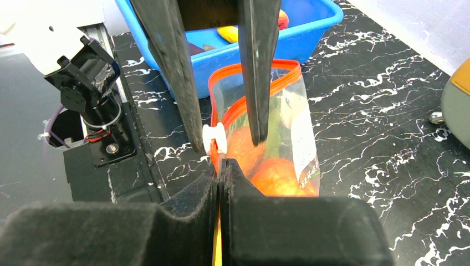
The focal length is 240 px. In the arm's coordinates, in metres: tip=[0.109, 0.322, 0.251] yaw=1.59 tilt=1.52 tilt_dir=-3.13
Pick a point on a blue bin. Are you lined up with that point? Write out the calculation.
Blue bin: at (304, 37)
Spot straight below the gripper: (222, 246)
Offset right in the picture ≈ 0.155 m
Offset up in the picture ≈ 0.349 m
Picture right, in the arm's axes = (cos(yaw), sin(yaw)) = (cos(1.59), sin(1.59)) = (-0.019, 1.000)
Picture up, in the arm's axes = (-sin(yaw), cos(yaw)) = (-1.000, -0.019)
Move = offset right × picture right + offset up × picture up = 0.155 × (-0.019, 1.000) + 0.349 × (-1.000, -0.019) = (-0.352, 0.148) m
Goal = tip + move = (0.109, 0.322) + (-0.352, 0.148) = (-0.243, 0.470) m
Distance to move = √((-0.352)² + 0.148²) = 0.382 m
Lined up (within 0.02 m)? 0.382 ≥ 0.02, so no
